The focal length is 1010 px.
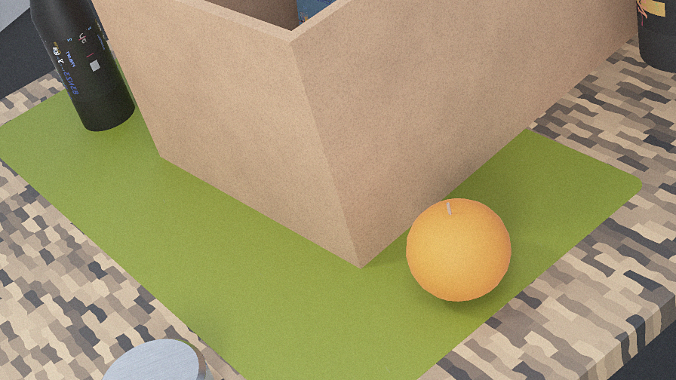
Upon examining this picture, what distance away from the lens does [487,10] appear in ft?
2.710

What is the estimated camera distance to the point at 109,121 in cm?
108.9

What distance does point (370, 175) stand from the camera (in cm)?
79.7

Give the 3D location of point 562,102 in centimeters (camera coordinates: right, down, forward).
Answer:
(20.9, -8.2, 93.8)

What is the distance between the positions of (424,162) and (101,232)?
1.060 ft

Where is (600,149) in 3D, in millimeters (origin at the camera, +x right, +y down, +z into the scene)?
(227, -35, 872)

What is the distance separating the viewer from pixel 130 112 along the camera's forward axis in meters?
1.104

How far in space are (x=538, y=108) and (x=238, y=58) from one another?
0.304 m

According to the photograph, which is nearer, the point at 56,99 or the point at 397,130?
the point at 397,130

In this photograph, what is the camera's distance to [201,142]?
92.3 cm

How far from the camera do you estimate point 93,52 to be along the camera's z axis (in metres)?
1.044

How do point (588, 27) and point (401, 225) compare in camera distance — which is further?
point (588, 27)

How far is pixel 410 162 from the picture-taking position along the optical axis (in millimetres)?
825

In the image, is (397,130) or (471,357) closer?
(471,357)

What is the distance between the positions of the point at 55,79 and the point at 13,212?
25.4cm

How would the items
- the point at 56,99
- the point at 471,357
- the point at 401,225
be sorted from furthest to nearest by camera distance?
the point at 56,99, the point at 401,225, the point at 471,357

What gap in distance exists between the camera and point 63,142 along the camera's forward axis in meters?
1.095

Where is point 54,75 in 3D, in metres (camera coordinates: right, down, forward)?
(-0.343, -0.139, 1.222)

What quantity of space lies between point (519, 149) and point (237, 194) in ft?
0.855

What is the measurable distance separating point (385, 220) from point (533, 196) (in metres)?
0.128

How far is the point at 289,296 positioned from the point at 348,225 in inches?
3.15

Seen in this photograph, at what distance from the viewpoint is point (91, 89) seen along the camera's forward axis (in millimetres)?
1062

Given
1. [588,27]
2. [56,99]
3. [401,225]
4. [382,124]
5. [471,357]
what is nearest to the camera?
[471,357]
